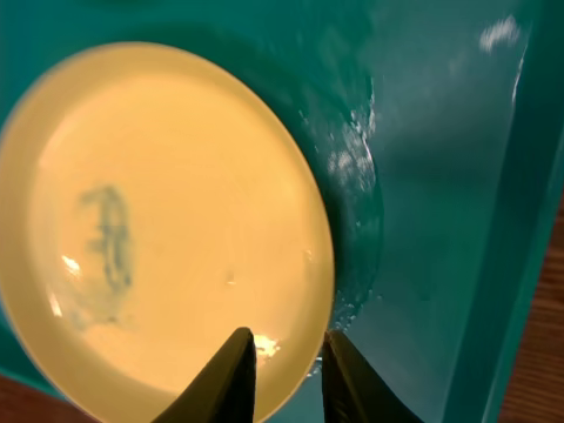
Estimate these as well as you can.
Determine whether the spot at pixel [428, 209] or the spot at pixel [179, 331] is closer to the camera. spot at pixel [428, 209]
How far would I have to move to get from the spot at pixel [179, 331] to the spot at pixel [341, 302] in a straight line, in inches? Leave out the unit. 3.3
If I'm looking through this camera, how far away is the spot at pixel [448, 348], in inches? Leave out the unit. 6.1
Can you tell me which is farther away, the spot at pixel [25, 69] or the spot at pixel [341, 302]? spot at pixel [25, 69]
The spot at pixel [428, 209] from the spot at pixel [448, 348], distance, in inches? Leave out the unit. 2.3
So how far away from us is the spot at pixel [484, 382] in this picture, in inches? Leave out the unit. 5.6
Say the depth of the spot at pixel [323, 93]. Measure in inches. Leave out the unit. 6.2
